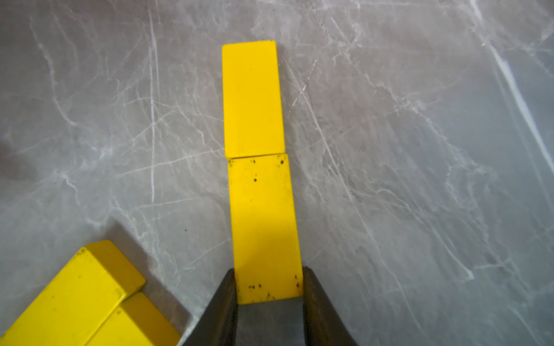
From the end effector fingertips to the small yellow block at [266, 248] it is 0.02m.
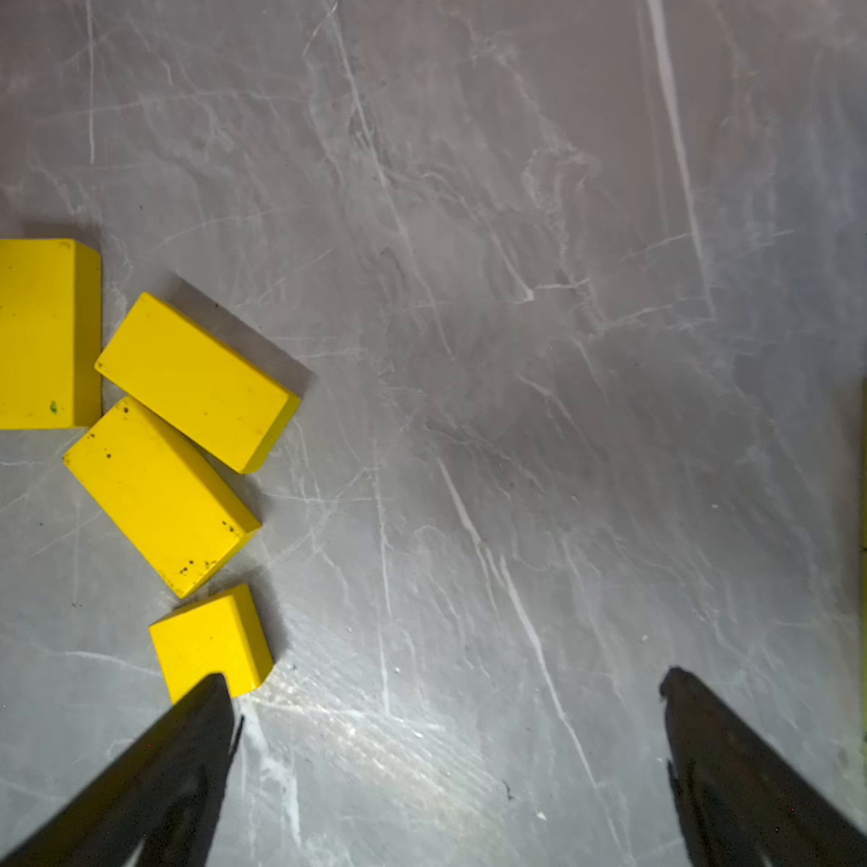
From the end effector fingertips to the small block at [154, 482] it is 0.13m.
